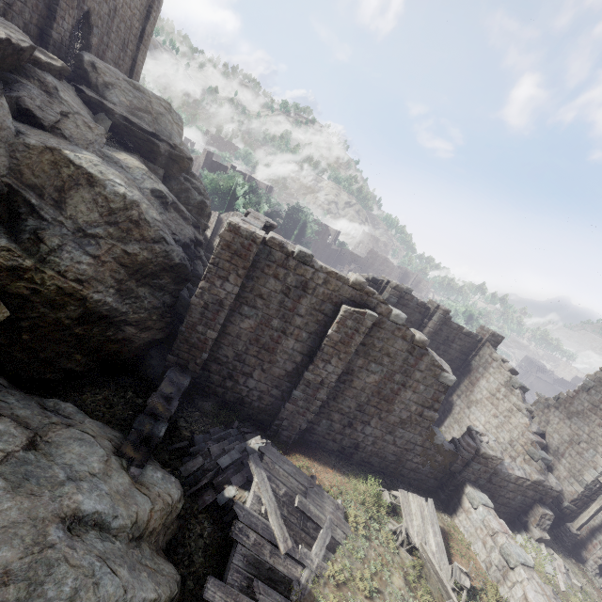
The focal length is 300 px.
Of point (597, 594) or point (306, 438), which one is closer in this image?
point (306, 438)

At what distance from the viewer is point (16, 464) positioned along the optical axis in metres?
5.97

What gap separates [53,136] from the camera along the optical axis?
9547 mm

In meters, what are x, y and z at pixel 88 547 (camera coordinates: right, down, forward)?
(-3.63, 4.23, 5.16)

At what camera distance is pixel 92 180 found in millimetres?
9016

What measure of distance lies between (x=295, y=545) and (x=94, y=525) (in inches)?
212

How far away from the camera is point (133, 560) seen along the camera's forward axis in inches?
224

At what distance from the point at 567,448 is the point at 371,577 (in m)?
18.2

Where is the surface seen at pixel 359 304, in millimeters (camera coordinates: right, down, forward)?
(2254, 126, 11539)

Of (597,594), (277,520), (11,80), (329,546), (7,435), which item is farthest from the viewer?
(597,594)

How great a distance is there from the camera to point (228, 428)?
466 inches

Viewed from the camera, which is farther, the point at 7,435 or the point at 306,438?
the point at 306,438

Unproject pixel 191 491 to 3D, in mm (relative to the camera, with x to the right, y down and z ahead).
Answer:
(-3208, 5577, 8812)

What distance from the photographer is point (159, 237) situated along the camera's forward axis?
10.3 m

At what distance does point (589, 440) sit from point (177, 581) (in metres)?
23.9

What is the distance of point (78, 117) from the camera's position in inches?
427

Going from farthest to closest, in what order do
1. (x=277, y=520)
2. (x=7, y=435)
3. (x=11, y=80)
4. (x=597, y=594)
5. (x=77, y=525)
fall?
1. (x=597, y=594)
2. (x=11, y=80)
3. (x=277, y=520)
4. (x=7, y=435)
5. (x=77, y=525)

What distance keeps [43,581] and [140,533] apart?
6.77ft

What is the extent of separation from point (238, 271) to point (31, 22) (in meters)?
15.4

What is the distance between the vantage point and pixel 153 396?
9766mm

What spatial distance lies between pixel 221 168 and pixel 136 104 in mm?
37083

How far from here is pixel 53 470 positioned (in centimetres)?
619

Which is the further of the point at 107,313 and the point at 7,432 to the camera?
the point at 107,313
